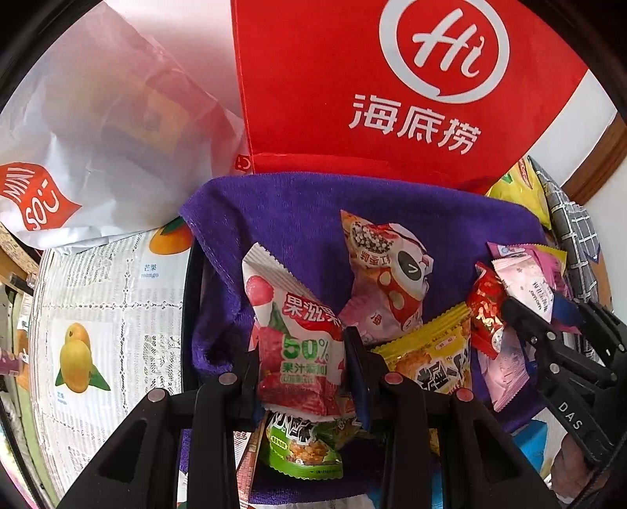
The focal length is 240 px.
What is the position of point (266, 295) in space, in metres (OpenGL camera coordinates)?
(-0.015, -0.009, -0.087)

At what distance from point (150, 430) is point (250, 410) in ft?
0.110

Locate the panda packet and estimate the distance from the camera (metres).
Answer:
(386, 282), 0.115 metres

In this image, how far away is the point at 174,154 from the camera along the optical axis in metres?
0.130

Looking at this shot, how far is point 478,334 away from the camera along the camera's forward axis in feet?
0.462

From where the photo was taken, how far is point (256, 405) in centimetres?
7.1

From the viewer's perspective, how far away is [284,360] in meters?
0.079

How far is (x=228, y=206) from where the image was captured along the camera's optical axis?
159 millimetres

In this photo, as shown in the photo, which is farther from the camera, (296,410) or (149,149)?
(149,149)

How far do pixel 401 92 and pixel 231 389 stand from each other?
168 mm

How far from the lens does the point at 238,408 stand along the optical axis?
6.6 centimetres

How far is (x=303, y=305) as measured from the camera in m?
0.091

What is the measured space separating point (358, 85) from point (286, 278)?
0.373 ft

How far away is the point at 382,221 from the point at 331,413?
0.511ft

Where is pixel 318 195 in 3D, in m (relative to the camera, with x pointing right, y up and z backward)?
(0.007, 0.054, -0.167)

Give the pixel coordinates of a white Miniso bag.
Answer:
(98, 129)

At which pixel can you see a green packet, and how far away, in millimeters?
(304, 450), 86 millimeters

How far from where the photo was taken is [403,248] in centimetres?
11.6

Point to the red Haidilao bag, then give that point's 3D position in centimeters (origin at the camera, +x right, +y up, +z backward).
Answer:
(392, 90), at (4.9, 10.5, -10.4)

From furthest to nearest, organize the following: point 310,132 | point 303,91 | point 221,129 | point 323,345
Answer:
point 221,129
point 310,132
point 303,91
point 323,345

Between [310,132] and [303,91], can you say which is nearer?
[303,91]

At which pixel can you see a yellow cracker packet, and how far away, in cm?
[431,356], 10.2 cm

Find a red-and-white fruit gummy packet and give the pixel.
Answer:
(300, 333)
